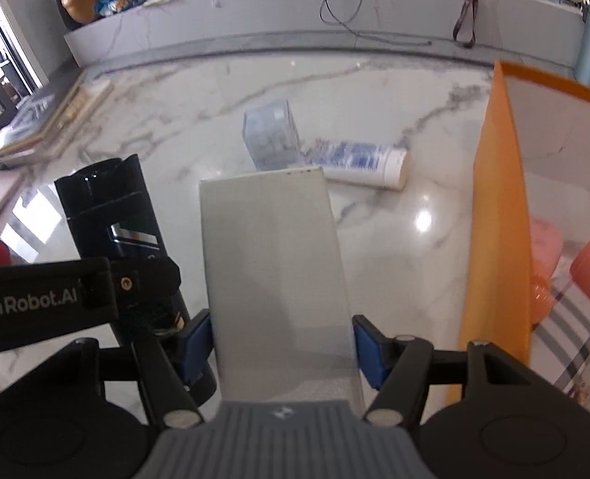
Operator: In this image, which is closer: the orange bin located at (502, 223) or the spot at (247, 69)?
Robot: The orange bin located at (502, 223)
Operator: In this image, which is closer: the grey ledge located at (251, 16) or the white tube located at (359, 163)?
Robot: The white tube
Operator: In this image, which is closer: the white box located at (276, 269) or the spot at (545, 87)?
Robot: The white box located at (276, 269)
Operator: In this image, which is closer: the spot at (553, 108) or the spot at (447, 18)?
Robot: The spot at (553, 108)
Operator: In this image, which is closer: the spot at (122, 43) or the spot at (466, 70)?
Robot: The spot at (466, 70)
Operator: Looking at this photo, what's the depth of the spot at (399, 47)? A rough figure will do. Say it as you would aloud.
Robot: One thousand three hundred five millimetres
Operator: Now find how far the orange bin located at (502, 223) is from the white box located at (276, 269). A rough figure will do. Say it as you would aloud.
Robot: One hundred thirty-one millimetres
